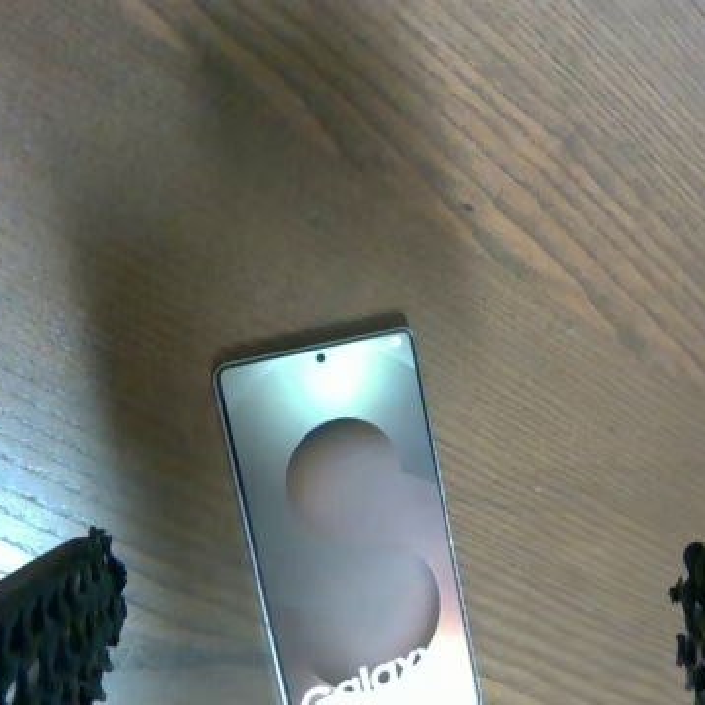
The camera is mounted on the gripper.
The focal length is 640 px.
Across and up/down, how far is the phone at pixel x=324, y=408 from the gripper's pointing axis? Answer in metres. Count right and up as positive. [-0.032, -0.049]
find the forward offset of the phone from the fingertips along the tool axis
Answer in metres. 0.131
